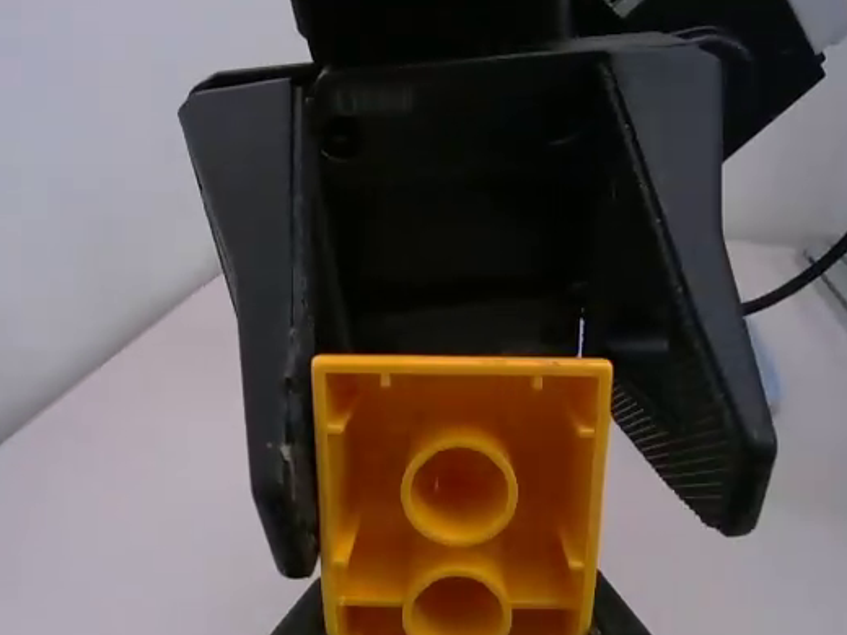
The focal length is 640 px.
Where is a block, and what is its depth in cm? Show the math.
Location: (458, 552)
Endpoints: (323, 559), (596, 559)
Span in pixels = 596 - 323 = 273 px
True span ≈ 3.3 cm
Depth = focal length * true span / span in pixels = 640 * 3.3 / 273 = 7.7 cm
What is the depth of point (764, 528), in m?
0.410
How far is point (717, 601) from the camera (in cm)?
35.6
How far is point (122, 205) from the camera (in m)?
0.549
